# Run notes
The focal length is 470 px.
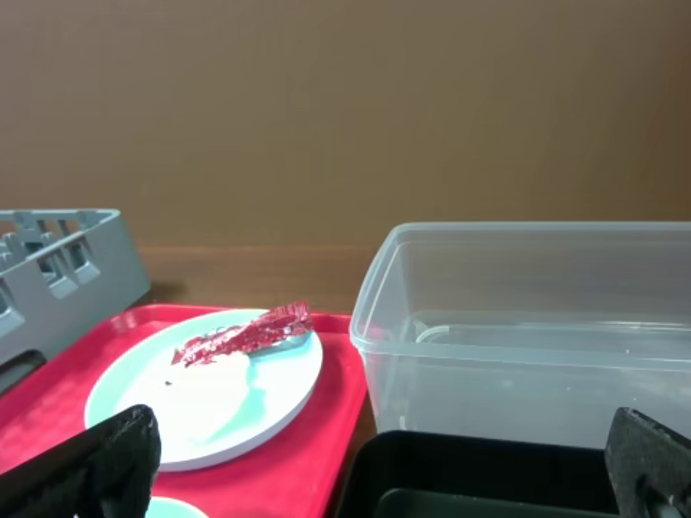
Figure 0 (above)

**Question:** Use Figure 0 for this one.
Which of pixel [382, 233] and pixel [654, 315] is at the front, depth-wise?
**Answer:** Pixel [654, 315].

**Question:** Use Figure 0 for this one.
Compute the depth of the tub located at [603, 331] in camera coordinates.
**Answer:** Roughly 39.6 centimetres.

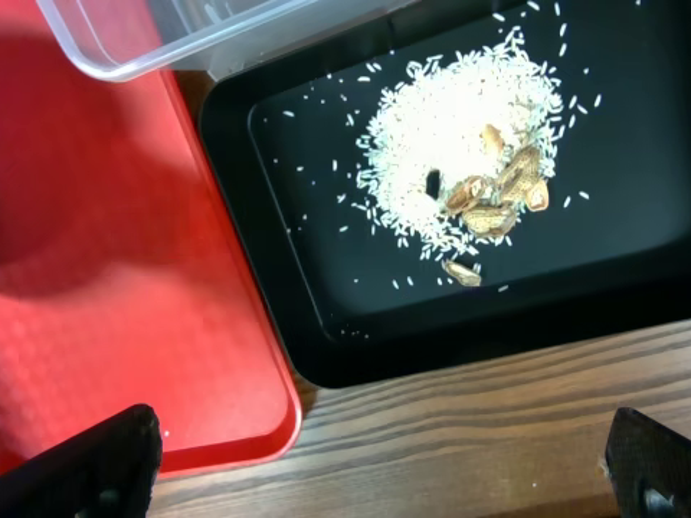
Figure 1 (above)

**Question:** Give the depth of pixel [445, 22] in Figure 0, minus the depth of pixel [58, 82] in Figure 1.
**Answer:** 20.4 centimetres.

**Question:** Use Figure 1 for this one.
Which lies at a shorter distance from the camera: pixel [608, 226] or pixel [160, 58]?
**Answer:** Pixel [160, 58].

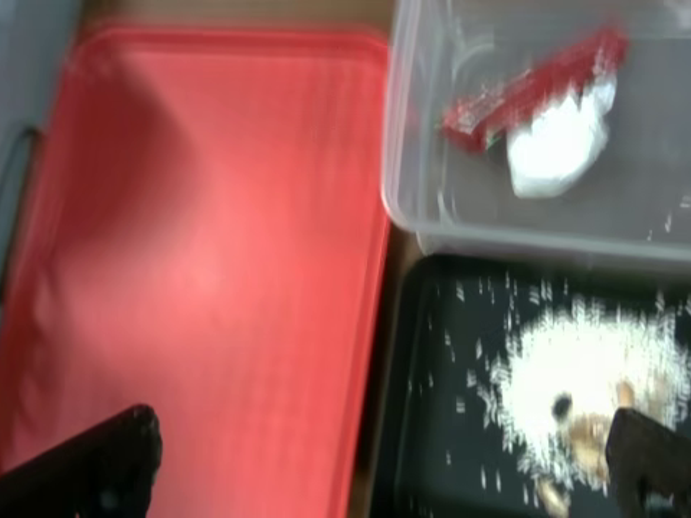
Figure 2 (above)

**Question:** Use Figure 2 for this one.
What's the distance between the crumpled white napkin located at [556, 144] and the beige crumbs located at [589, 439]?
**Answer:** Roughly 18.3 centimetres.

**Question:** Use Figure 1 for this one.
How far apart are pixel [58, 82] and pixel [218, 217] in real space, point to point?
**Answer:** Roughly 13.0 centimetres.

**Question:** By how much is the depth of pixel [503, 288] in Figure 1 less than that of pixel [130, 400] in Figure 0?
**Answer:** 11.5 centimetres.

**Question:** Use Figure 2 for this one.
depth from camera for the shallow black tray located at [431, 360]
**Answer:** Roughly 31.5 centimetres.

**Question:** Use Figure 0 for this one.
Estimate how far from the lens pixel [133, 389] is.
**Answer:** Roughly 40.8 centimetres.

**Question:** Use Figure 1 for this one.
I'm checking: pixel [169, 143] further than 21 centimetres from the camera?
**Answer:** Yes.

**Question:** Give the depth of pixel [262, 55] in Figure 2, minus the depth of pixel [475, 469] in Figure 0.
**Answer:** 11.0 centimetres.

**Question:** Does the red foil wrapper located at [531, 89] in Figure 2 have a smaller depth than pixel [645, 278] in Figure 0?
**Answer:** Yes.

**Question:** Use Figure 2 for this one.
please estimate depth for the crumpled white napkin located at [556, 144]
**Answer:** Roughly 27.5 centimetres.

